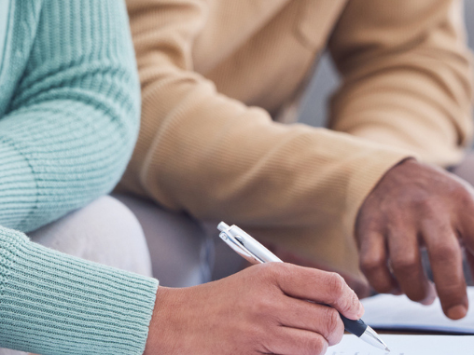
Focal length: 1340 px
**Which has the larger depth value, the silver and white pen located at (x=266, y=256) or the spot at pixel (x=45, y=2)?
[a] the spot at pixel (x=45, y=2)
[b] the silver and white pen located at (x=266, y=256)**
a

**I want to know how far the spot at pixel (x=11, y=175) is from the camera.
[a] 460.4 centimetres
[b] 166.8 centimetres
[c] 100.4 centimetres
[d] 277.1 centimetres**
c

